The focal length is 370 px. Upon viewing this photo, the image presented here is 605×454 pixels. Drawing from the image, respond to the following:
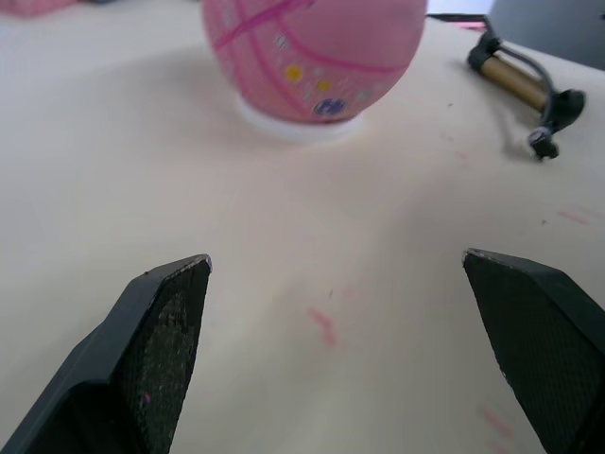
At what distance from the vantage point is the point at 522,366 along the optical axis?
0.077m

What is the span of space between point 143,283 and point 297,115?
0.785 feet

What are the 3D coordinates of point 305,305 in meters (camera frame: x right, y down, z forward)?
(0.003, 0.041, 0.189)

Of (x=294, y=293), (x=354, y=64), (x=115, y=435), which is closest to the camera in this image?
(x=115, y=435)

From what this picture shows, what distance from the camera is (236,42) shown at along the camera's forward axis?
0.249 m

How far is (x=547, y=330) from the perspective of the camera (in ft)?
0.224

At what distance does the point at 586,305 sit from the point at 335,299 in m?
0.135

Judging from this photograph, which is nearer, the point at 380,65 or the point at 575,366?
the point at 575,366

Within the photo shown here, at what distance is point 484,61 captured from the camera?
451 mm

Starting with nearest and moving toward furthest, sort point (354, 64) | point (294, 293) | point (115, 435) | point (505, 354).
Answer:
point (115, 435) → point (505, 354) → point (294, 293) → point (354, 64)

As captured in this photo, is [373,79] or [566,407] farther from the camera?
[373,79]

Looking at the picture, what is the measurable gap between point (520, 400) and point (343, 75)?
22.8 cm

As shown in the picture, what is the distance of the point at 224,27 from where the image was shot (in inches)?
9.79

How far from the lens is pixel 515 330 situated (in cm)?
7.9

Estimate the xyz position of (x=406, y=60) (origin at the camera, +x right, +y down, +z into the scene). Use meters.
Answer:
(0.079, -0.123, 0.273)

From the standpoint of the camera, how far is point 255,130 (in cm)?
31.9

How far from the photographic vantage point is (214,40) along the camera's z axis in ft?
0.863

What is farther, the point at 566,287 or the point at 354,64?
the point at 354,64

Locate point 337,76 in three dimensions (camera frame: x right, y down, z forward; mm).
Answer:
(26, -103, 255)

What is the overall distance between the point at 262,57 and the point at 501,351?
227mm

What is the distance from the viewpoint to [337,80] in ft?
0.847

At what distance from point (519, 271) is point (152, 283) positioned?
77mm

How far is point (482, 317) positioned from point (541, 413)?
1.07 inches
